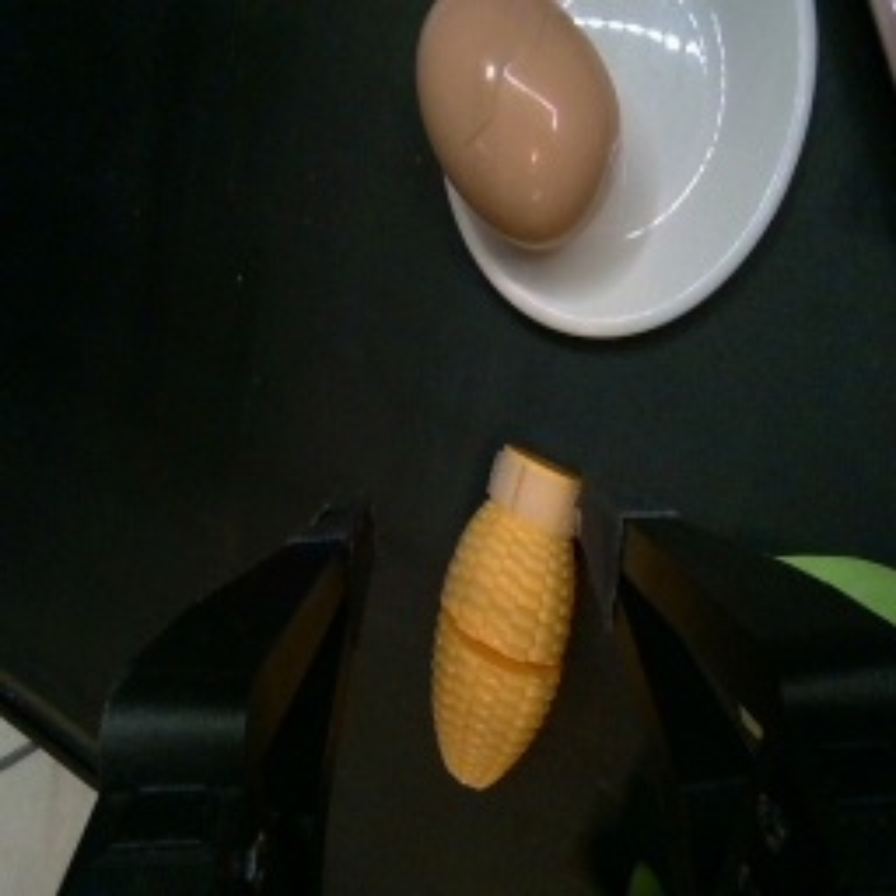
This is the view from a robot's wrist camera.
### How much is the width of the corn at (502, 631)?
3.9 centimetres

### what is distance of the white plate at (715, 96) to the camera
14.5 centimetres

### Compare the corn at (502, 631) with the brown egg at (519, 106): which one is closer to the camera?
the brown egg

